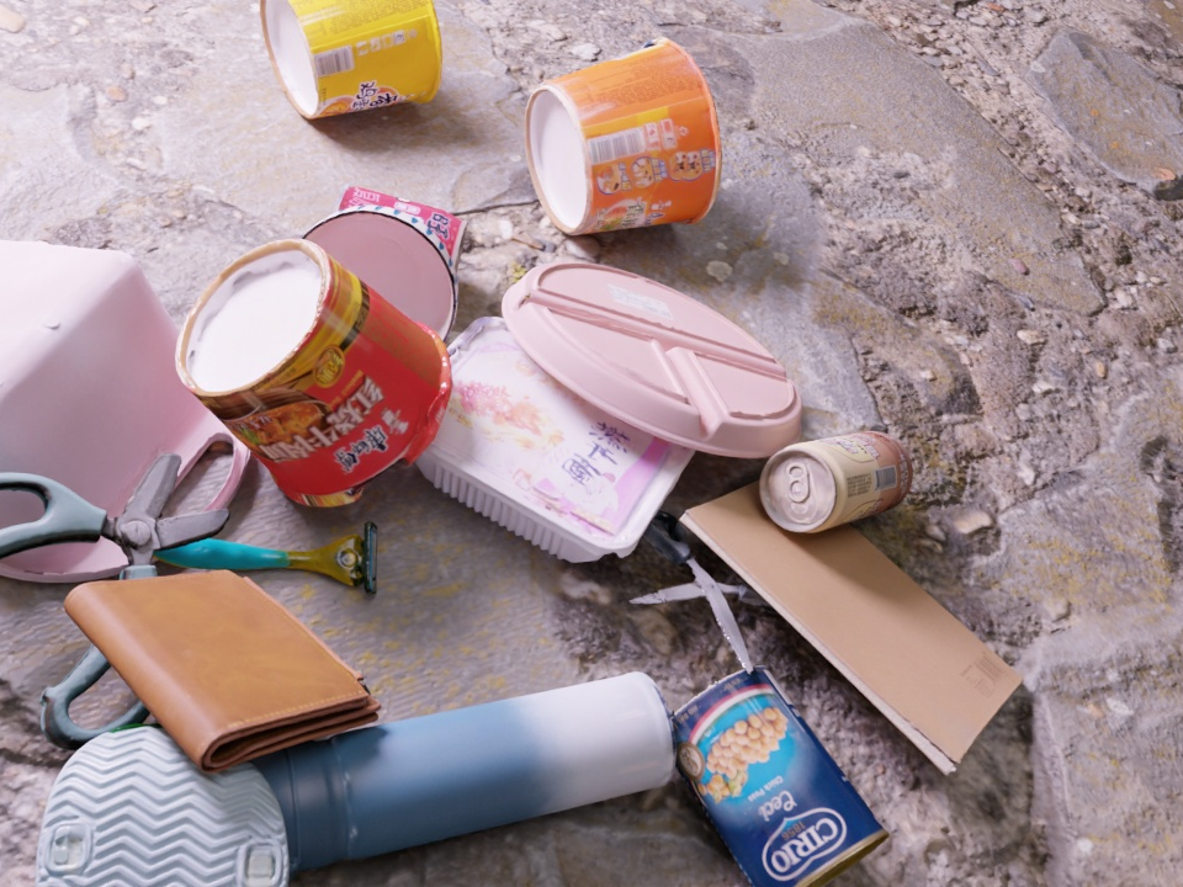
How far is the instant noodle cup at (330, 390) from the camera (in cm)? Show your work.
Edge pixels: (231, 263), (414, 461)
Real span across the view ≈ 15.9 cm
Apparent span = √((414 − 231)² + (461 − 263)²) = 270 px
Focal length ≈ 1130 px
Depth = focal length × real span ÷ apparent span = 1130 × 15.9 ÷ 270 = 66.5 cm
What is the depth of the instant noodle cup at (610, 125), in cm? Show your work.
Edge pixels: (524, 138), (720, 138)
Real span across the view ≈ 15.9 cm
Apparent span = 720 − 524 = 196 px
Depth = focal length × real span ÷ apparent span = 1130 × 15.9 ÷ 196 = 91.7 cm
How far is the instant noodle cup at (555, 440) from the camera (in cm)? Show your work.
Edge pixels: (448, 346), (668, 496)
Real span across the view ≈ 17.4 cm
Apparent span = √((668 − 448)² + (496 − 346)²) = 266 px
Depth = focal length × real span ÷ apparent span = 1130 × 17.4 ÷ 266 = 73.9 cm
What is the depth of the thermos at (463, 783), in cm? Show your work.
Edge pixels: (281, 813), (669, 719)
Real span across the view ≈ 20.6 cm
Apparent span = √((669 − 281)² + (813 − 719)²) = 399 px
Depth = focal length × real span ÷ apparent span = 1130 × 20.6 ÷ 399 = 58.3 cm
